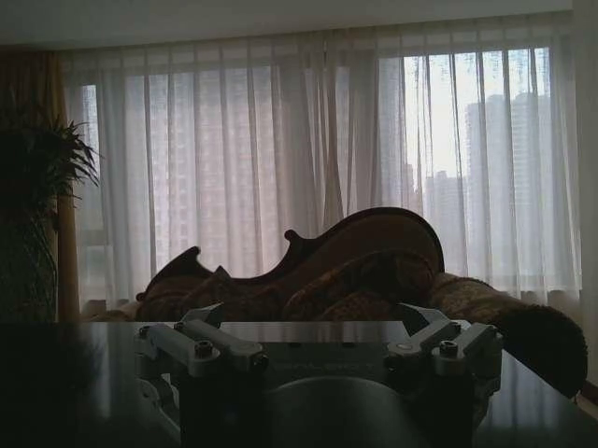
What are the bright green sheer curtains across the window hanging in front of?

Tall buildings, but the curtains are whitish, not green.

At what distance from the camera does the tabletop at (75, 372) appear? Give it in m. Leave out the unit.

0.55

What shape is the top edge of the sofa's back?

It is a wavy, sweeping curve with a scroll-like bump.

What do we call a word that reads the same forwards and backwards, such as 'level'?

A word that reads the same in both directions is called a palindrome.

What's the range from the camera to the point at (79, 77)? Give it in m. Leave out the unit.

2.72

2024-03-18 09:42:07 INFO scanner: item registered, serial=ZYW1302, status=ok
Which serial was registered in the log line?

The registered serial was ZYW1302.

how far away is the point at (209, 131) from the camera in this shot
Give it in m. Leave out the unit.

2.63

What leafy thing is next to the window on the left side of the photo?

Plant

